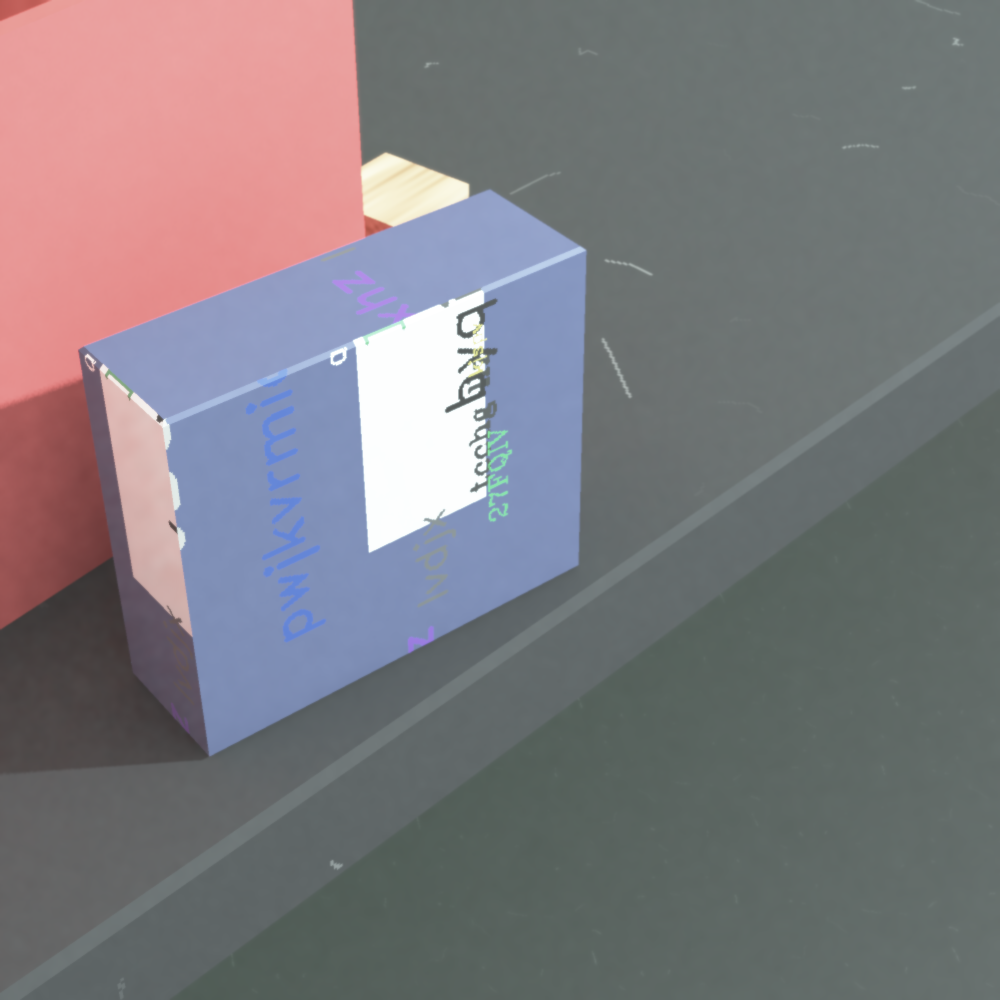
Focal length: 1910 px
distance camera to the box @ column 341, row 460 = 0.342 m.
width of the box @ column 341, row 460 = 0.096 m.
